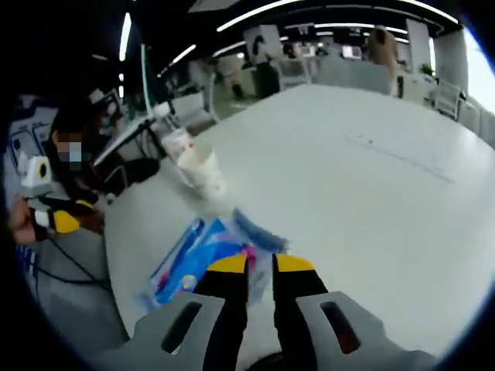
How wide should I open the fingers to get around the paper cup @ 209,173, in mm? 53 millimetres, roughly.
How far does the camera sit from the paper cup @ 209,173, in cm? About 24.7 centimetres.
